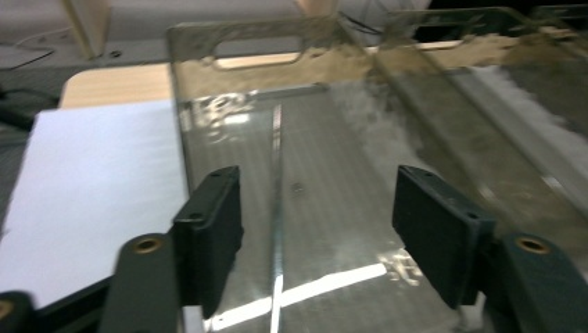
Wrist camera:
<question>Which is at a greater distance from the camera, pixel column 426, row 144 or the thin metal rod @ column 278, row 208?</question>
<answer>The thin metal rod @ column 278, row 208 sits farther back.</answer>
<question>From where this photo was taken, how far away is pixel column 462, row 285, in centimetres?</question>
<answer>7.3 centimetres.</answer>
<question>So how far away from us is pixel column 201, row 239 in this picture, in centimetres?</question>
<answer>Depth: 6.7 centimetres.</answer>
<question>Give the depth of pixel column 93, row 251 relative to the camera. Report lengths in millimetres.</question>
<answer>Roughly 199 millimetres from the viewpoint.</answer>
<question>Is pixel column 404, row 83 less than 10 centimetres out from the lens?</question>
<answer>no</answer>
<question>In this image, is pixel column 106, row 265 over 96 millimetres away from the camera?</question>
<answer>yes</answer>
